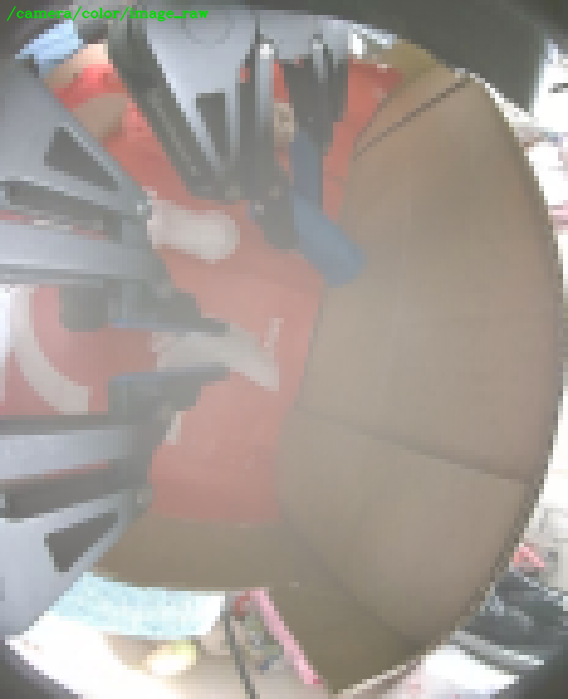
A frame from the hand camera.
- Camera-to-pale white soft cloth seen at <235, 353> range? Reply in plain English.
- 134 millimeters, roughly.
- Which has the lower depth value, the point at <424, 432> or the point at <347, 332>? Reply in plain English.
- Pretty sure it's the point at <424, 432>.
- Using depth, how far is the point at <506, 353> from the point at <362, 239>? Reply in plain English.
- Somewhere around 110 millimeters.
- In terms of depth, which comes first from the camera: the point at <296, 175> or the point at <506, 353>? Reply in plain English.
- The point at <506, 353> is nearer.
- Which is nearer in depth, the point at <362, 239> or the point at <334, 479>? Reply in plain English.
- The point at <334, 479> is nearer.
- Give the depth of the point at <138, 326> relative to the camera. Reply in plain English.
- 75 millimeters from the camera.
